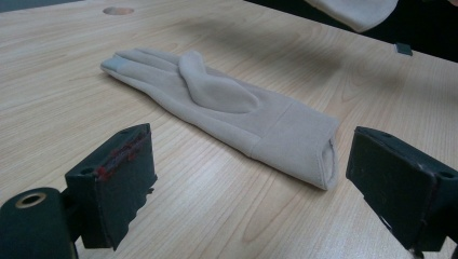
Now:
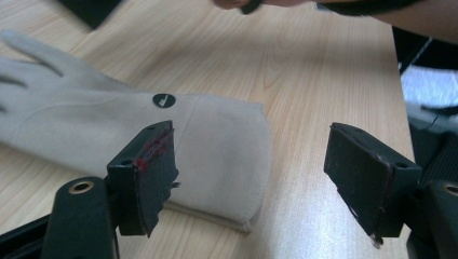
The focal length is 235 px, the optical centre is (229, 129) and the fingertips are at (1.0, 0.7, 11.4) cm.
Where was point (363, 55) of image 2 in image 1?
[443, 94]
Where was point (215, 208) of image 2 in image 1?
[294, 171]
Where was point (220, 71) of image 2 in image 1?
[304, 82]
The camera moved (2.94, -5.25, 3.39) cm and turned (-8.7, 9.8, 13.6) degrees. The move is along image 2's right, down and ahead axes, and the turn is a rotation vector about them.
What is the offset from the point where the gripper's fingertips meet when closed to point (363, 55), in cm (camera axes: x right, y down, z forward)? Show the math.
Same point in image 1: (443, 94)
Lens distortion: small
With the camera's turn undone = (443, 94) rotated by (8.7, -9.8, -13.6) degrees = (370, 22)
Parallax in y = 22 − 55 = -33 px
Pixels from centre = 22 − 129 = -107 px
Depth = (focal length × move down − pixels from centre × move ahead) / parallax = (235 × (-5.25) − (-107) × 3.39) / (-33) = (-1233.75 − (-362.73)) / (-33) = -871.02 / (-33) = 26.4 cm
Right of the camera ≈ 15.3 cm
Down from the camera ≈ -8.4 cm
From the fingertips = (right, down, depth) − fingertips = (15.3, -8.4, 26.4) − (1.0, 0.7, 11.4) = (14.3, -9.1, 15.0) cm
Is that point where the fingertips would close? no
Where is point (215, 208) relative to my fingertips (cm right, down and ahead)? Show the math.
Same point in image 1: (294, 171)
Lens distortion: small
With the camera's turn undone = (294, 171) rotated by (8.7, -9.8, -13.6) degrees = (256, 123)
Parallax in y = 123 − 208 = -85 px
Pixels from centre = 123 − 129 = -6 px
Depth = (focal length × move down − pixels from centre × move ahead) / parallax = (235 × (-5.25) − (-6) × 3.39) / (-85) = (-1233.75 − (-20.34)) / (-85) = -1213.41 / (-85) = 14.3 cm
Right of the camera = (x − centre x) × depth / focal length = (215 − 229) × 14.3 / 235 = -0.9 cm
Down from the camera = (y − centre y) × depth / focal length = (208 − 129) × 14.3 / 235 = 4.8 cm
From the fingertips = (right, down, depth) − fingertips = (-0.9, 4.8, 14.3) − (1.0, 0.7, 11.4) = (-1.9, 4.1, 2.9) cm
Is that point where the fingertips would close? no
